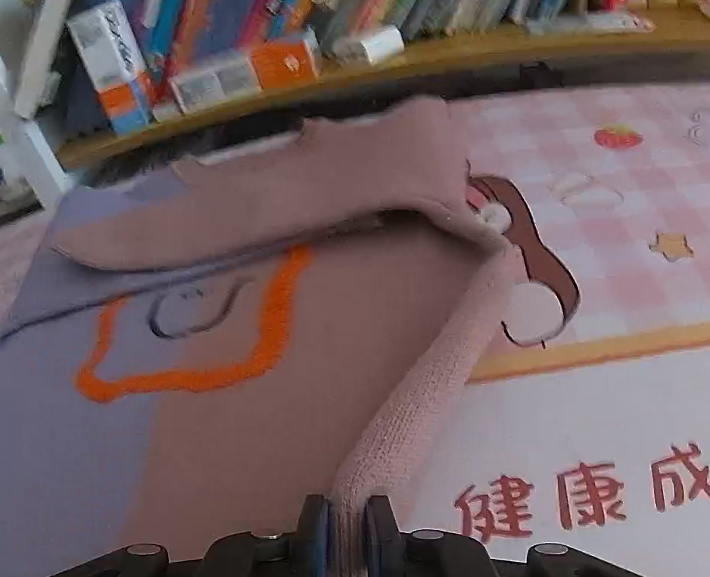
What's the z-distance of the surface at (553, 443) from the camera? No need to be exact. Approx. 8 inches
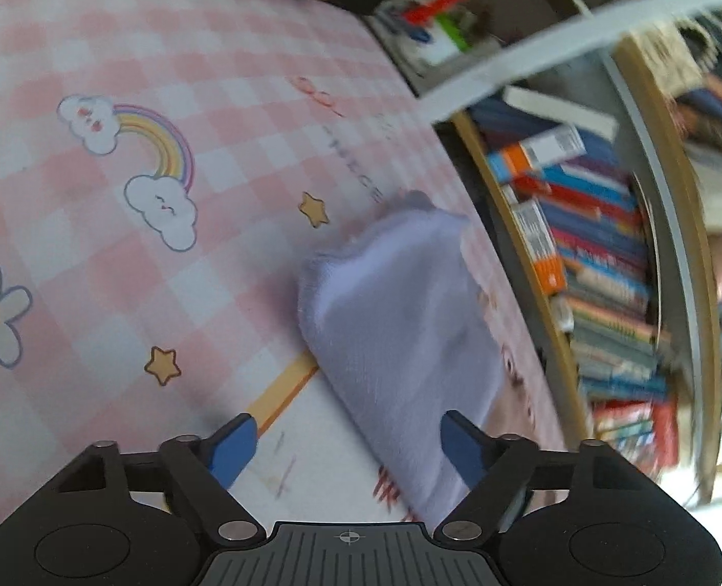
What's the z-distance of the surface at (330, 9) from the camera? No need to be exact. Approx. 16 inches
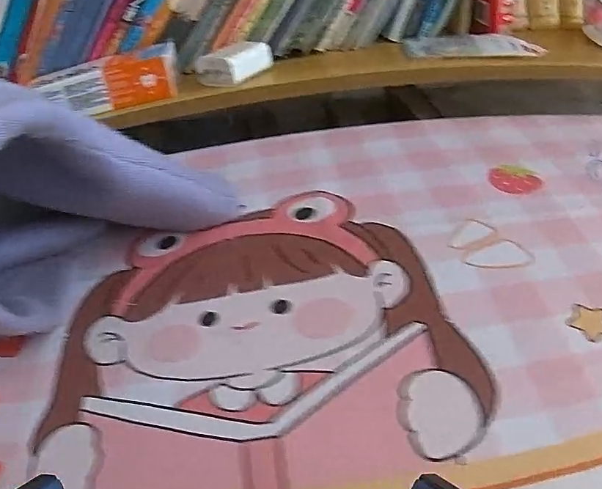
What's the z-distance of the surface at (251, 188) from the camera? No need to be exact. Approx. 15 inches
